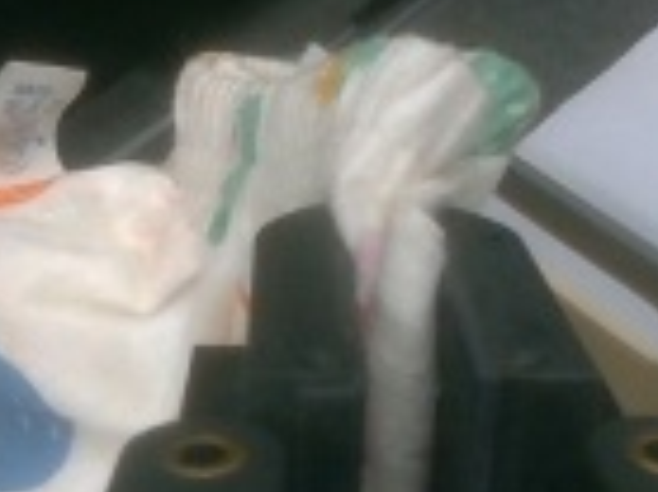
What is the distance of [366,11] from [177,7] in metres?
0.282

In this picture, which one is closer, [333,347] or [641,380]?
[333,347]

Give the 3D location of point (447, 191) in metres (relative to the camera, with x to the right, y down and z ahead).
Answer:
(0.012, -0.006, 0.104)

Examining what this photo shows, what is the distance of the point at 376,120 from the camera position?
105mm

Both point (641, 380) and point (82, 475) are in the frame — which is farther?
point (641, 380)

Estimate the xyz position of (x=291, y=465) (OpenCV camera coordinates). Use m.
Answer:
(-0.003, 0.016, 0.077)

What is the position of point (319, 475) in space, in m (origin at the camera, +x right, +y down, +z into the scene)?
(-0.001, 0.017, 0.078)

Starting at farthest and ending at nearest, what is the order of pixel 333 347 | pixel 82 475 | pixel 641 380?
pixel 641 380 → pixel 82 475 → pixel 333 347

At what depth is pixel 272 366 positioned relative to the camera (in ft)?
0.263

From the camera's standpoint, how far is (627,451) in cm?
7.3

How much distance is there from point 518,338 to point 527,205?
17.1cm

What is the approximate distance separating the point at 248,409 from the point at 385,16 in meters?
1.385

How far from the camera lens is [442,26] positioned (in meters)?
1.389

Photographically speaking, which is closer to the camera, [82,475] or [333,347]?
[333,347]

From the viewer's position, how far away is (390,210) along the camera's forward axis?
0.325 ft

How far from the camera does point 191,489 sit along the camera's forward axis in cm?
6.9

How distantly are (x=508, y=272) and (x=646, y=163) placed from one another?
278mm

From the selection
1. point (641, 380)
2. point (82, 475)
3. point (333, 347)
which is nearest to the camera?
point (333, 347)

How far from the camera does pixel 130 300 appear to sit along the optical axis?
0.154 meters

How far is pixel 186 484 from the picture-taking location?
2.72 inches

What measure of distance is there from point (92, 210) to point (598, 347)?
14.6cm

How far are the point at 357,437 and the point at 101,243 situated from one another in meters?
0.093

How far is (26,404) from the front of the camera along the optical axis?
14.4 centimetres
